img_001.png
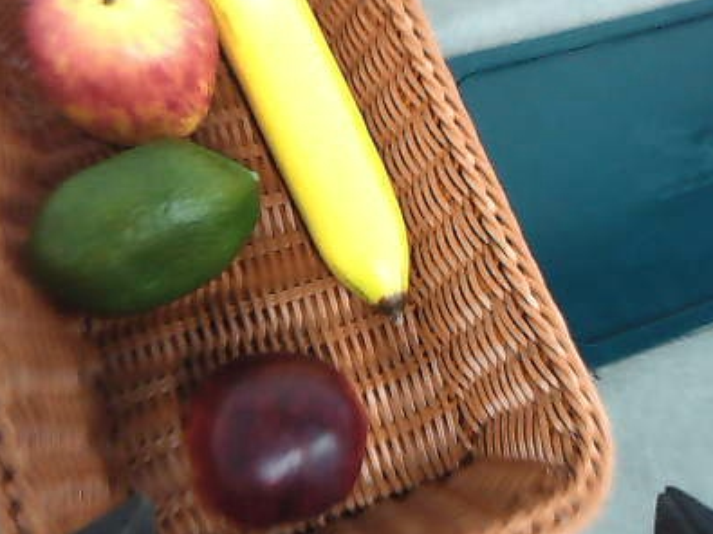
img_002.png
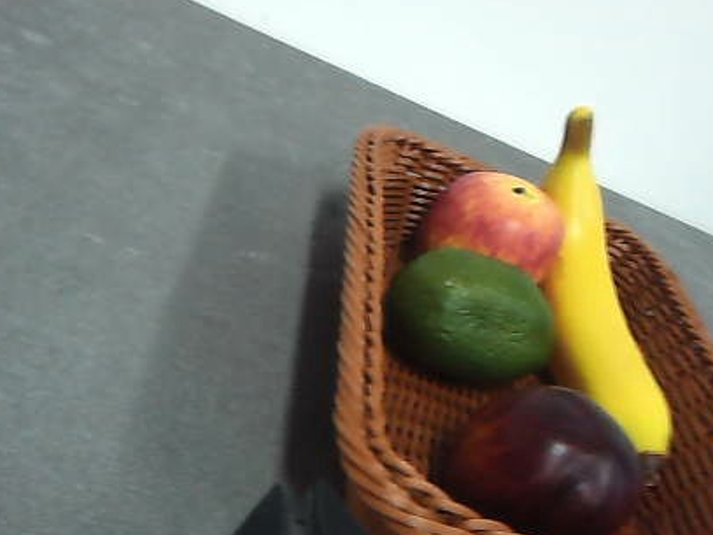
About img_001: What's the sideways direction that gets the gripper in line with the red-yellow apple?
left

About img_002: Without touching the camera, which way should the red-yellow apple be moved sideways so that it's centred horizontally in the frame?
left

